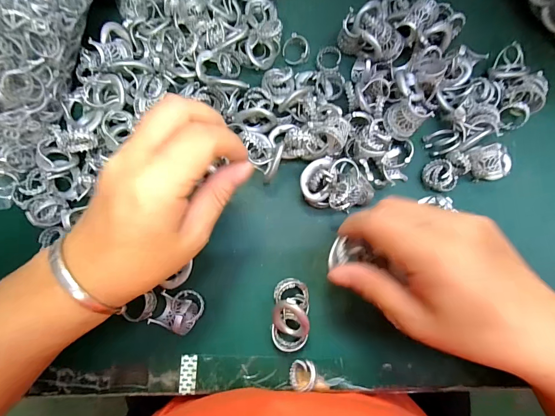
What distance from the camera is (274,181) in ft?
0.942

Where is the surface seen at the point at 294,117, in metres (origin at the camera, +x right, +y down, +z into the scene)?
(0.014, -0.077, 0.285)

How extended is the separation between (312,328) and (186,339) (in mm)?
101

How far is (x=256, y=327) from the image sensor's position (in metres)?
0.268

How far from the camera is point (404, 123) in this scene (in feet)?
0.890

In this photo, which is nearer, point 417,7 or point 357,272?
point 357,272

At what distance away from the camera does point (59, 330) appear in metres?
0.173

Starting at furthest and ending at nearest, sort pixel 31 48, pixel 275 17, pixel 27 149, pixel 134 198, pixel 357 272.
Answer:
pixel 275 17 > pixel 27 149 > pixel 31 48 > pixel 357 272 > pixel 134 198

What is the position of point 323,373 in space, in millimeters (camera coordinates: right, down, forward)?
(36, 130, 262)

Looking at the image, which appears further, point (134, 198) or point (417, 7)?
point (417, 7)

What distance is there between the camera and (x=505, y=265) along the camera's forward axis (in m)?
0.174

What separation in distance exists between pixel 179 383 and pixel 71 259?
144mm

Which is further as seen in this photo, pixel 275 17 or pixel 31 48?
pixel 275 17

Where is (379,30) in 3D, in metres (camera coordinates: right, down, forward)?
(0.086, -0.149, 0.281)

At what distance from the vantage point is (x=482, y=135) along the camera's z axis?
10.51 inches

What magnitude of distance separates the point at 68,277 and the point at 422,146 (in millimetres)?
279

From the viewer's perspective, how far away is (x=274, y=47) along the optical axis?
0.987 feet

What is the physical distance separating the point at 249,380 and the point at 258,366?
0.041ft

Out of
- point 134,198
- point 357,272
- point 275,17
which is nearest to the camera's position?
point 134,198

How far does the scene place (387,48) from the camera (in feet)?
0.935

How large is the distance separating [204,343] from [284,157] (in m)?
0.165

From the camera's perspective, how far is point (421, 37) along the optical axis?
0.912ft

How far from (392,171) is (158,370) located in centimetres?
25.1
